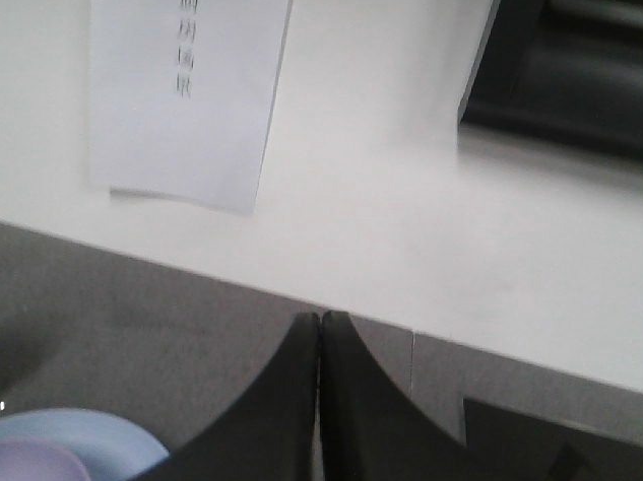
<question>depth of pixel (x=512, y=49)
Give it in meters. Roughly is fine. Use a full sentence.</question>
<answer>From the viewpoint of this photo, pixel (x=512, y=49) is 0.45 meters away.</answer>
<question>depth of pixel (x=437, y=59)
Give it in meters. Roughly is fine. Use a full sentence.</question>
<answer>From the viewpoint of this photo, pixel (x=437, y=59) is 0.52 meters away.</answer>
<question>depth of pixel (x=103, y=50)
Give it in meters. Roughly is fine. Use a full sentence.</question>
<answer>From the viewpoint of this photo, pixel (x=103, y=50) is 0.56 meters away.</answer>
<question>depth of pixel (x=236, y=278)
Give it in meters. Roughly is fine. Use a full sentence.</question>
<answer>From the viewpoint of this photo, pixel (x=236, y=278) is 0.70 meters away.</answer>
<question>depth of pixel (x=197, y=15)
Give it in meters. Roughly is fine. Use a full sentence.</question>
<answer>From the viewpoint of this photo, pixel (x=197, y=15) is 0.54 meters away.</answer>
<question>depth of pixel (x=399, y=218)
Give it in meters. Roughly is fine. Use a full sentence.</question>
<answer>From the viewpoint of this photo, pixel (x=399, y=218) is 0.61 meters away.</answer>
